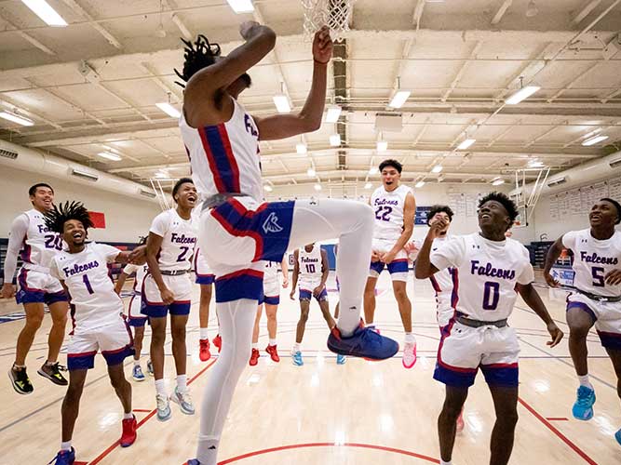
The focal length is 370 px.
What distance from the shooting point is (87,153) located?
1667 cm

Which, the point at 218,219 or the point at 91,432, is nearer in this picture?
the point at 218,219

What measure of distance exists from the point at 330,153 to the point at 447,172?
24.8 ft

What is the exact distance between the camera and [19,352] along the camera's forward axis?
435 cm

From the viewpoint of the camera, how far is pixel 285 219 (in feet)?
5.62

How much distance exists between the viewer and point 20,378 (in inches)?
169

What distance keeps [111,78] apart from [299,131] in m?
9.86

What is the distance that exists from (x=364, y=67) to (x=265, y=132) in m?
9.31

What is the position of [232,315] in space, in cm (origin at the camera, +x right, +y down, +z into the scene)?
(-39, 41, 185)

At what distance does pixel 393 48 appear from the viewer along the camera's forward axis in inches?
372

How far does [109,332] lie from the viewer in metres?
3.09

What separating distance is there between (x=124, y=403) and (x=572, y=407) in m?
4.36

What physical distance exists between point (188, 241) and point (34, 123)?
39.4ft

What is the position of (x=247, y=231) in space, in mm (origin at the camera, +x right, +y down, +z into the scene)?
(-288, -7, 1706)

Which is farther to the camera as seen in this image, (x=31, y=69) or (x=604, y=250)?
(x=31, y=69)

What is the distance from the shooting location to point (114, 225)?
71.0 ft

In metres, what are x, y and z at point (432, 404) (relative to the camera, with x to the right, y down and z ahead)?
(1.29, 1.81, 3.91)

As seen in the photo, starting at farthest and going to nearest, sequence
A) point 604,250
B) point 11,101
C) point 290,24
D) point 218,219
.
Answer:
point 11,101, point 290,24, point 604,250, point 218,219

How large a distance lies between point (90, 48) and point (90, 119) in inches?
190

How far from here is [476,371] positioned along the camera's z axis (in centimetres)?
252

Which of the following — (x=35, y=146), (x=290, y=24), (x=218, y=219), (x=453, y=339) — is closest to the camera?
(x=218, y=219)

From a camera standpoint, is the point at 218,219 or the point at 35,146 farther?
the point at 35,146

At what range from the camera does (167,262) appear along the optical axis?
435cm
